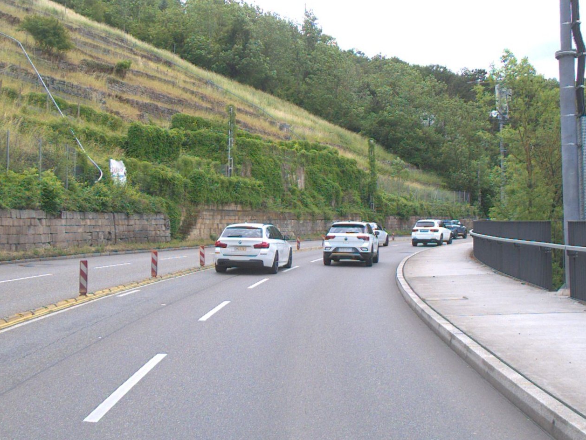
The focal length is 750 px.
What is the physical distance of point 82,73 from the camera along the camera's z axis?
181ft

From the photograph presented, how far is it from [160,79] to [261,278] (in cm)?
5220

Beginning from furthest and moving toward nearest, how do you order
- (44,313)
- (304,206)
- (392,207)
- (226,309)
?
(392,207) > (304,206) > (226,309) > (44,313)

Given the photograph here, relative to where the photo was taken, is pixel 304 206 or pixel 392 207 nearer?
pixel 304 206

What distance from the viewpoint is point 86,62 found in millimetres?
56485

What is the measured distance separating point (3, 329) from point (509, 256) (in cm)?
1277

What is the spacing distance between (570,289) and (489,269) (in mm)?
7018

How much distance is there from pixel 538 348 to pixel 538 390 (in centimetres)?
218

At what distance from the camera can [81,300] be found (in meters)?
13.7

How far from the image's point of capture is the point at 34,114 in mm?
39829

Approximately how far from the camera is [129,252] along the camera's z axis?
1331 inches

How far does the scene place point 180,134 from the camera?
48.1 meters

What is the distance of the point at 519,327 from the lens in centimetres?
1005

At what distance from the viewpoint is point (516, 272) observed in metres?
18.1

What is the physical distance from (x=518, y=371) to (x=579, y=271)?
6.40 metres

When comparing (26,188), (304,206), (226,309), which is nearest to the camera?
(226,309)

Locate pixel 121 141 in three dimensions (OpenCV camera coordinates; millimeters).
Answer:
(-10141, -4405, 44057)

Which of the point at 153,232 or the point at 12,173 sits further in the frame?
the point at 153,232

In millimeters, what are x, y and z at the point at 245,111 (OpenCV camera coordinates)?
(-4836, -10468, 75828)

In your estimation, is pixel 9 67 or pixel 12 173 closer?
pixel 12 173

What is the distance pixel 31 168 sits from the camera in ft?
106

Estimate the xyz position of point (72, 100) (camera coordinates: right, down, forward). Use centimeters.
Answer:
(-1390, -721, 4690)

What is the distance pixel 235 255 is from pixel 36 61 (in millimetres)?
33719
